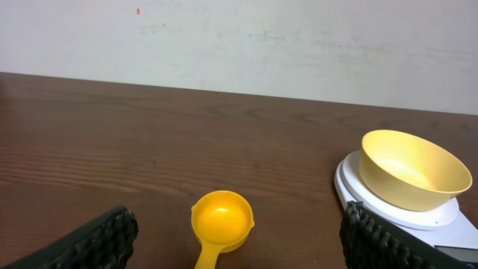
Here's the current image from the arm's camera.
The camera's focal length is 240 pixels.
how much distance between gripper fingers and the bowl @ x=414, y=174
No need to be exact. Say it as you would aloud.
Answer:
thirty-four centimetres
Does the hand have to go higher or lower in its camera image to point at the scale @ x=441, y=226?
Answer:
down
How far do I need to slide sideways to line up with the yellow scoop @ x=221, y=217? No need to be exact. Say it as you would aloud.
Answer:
two centimetres to the left
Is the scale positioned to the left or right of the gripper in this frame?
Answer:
right
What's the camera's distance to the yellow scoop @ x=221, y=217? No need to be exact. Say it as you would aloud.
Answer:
twenty-eight centimetres
